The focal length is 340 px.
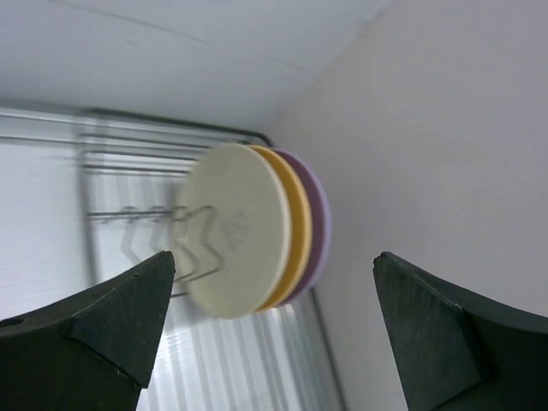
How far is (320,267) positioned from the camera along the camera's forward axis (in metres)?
0.367

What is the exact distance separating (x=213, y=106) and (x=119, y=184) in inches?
7.79

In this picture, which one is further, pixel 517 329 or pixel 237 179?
pixel 237 179

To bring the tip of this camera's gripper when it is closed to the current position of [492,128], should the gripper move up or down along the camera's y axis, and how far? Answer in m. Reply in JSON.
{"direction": "up", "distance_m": 0.108}

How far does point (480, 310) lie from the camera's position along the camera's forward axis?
0.081m

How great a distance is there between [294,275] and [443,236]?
19.4cm

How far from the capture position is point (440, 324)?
0.090 m

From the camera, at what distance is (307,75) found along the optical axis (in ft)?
1.755

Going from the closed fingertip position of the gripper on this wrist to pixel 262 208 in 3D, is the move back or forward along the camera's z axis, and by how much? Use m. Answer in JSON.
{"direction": "forward", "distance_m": 0.191}

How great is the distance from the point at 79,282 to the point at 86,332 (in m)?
0.343

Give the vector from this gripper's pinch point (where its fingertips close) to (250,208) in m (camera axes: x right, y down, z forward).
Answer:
(-0.028, -0.023, 0.204)

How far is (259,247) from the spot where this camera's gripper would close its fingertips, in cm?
19.5

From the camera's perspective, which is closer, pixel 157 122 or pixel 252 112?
pixel 157 122

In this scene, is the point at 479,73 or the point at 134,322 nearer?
the point at 134,322

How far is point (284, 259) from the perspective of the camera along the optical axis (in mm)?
325

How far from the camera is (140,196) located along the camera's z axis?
1.464 feet

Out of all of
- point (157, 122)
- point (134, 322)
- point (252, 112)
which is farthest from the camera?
point (252, 112)

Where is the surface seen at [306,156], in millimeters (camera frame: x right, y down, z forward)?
(44, -89, 564)

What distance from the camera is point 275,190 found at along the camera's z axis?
1.075 feet

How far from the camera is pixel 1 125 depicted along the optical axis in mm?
379

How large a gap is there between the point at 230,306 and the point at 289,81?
1.185 ft

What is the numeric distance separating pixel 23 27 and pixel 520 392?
0.452 m

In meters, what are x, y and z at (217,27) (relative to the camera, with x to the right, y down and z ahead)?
(-0.074, -0.215, 0.396)

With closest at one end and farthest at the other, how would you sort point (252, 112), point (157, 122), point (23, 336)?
point (23, 336)
point (157, 122)
point (252, 112)

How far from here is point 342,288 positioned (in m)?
0.525

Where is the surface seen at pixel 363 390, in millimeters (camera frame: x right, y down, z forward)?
(126, 273, 506)

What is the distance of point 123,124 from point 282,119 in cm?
26.4
